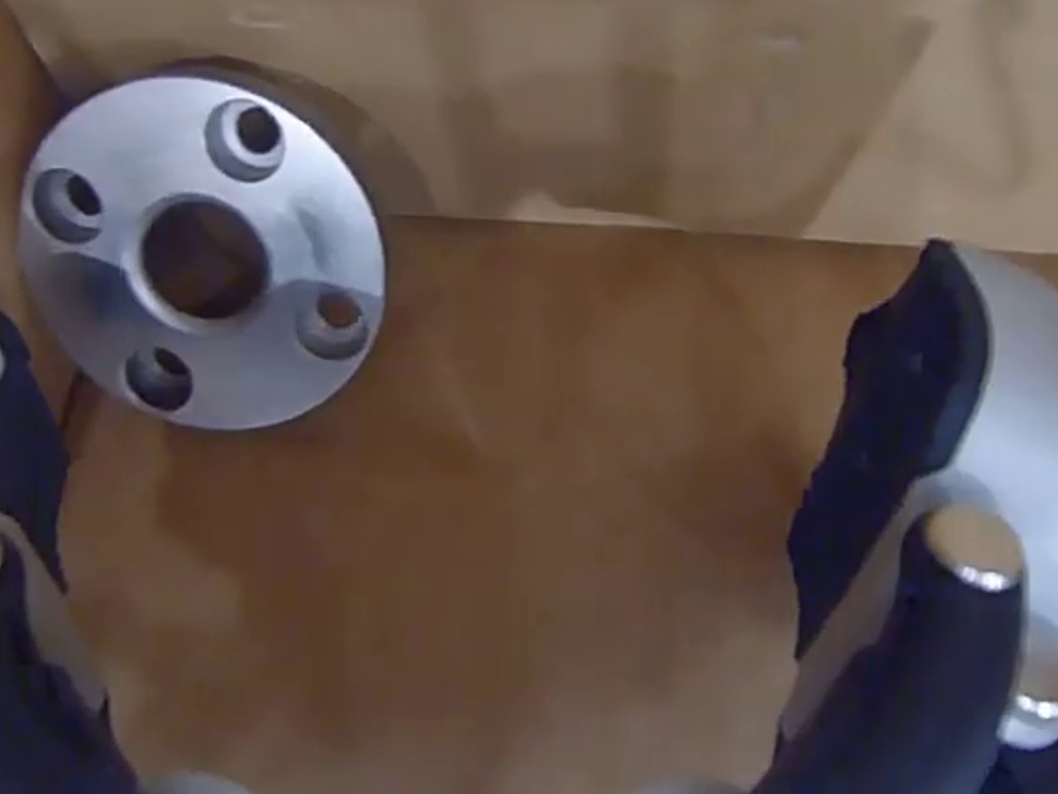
How broad is the metal disc @ <198, 237> in cm? Number only. 6
What depth does the camera see the metal disc @ <198, 237> at in cm? Number only. 15
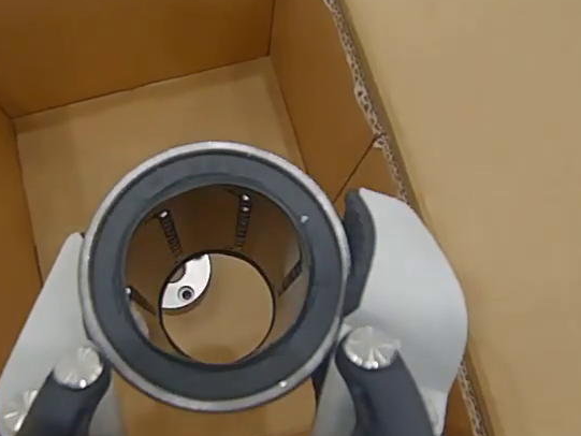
How broad is the hollow metal cylinder @ <205, 199> in cm? Number only. 5
What depth does the camera see the hollow metal cylinder @ <205, 199> at in cm? Number only. 11
